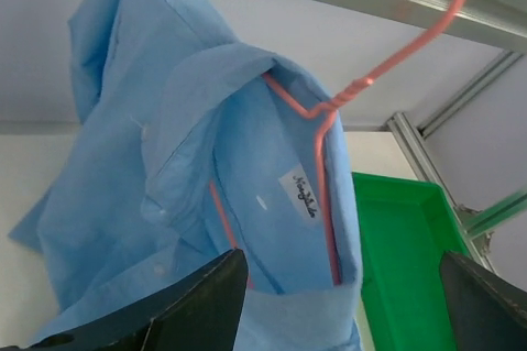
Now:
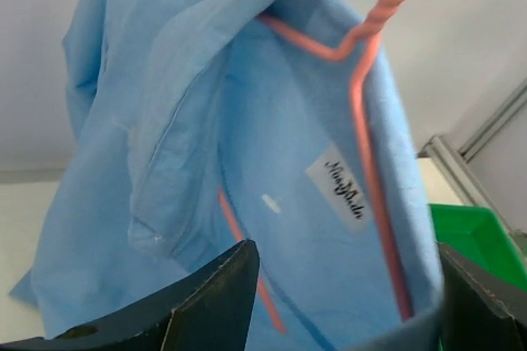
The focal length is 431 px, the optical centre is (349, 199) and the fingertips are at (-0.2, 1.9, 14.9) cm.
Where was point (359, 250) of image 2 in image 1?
[311, 237]
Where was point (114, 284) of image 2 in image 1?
[110, 235]
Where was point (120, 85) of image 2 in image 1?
[137, 87]
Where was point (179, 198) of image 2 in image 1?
[183, 185]
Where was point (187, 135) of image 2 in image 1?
[195, 144]
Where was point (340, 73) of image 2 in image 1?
[309, 124]
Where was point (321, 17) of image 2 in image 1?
[300, 84]
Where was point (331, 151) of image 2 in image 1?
[298, 169]
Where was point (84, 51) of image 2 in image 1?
[95, 41]
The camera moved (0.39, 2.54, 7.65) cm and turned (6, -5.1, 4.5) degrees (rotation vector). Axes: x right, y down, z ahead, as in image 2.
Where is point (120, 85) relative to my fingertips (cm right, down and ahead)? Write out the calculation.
In image 1: (137, 87)
Lens distortion: small
Without the rotation = (137, 87) rotated by (-6, 5.1, -4.5) degrees = (180, 152)
Parallax in y = 152 - 85 = 67 px
Pixels from centre = 152 - 199 = -47 px
Depth = (focal length * move down - pixels from centre * move ahead) / parallax = (431 * 2.54 - (-47) * 7.65) / 67 = (1094.74 - (-359.55)) / 67 = 1454.29 / 67 = 21.7 cm
Right of the camera ≈ -11.7 cm
Down from the camera ≈ -5.8 cm
Offset = (right, down, depth) - fingertips = (-11.7, -5.8, 21.7) - (-0.2, 1.9, 14.9) = (-11.5, -7.7, 6.8) cm
If I closed now, would that point be between the fingertips? no
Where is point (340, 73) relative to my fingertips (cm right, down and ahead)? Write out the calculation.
In image 1: (309, 124)
Lens distortion: small
Without the rotation = (309, 124) rotated by (-6, 5.1, -4.5) degrees = (344, 172)
Parallax in y = 172 - 73 = 99 px
Pixels from centre = 172 - 199 = -27 px
Depth = (focal length * move down - pixels from centre * move ahead) / parallax = (431 * 2.54 - (-27) * 7.65) / 99 = (1094.74 - (-206.55)) / 99 = 1301.29 / 99 = 13.1 cm
Right of the camera = (x - centre x) * depth / focal length = (340 - 349) * 13.1 / 431 = -0.3 cm
Down from the camera = (y - centre y) * depth / focal length = (73 - 199) * 13.1 / 431 = -3.8 cm
Offset = (right, down, depth) - fingertips = (-0.3, -3.8, 13.1) - (-0.2, 1.9, 14.9) = (-0.1, -5.7, -1.8) cm
If I closed now, would that point be between the fingertips? no
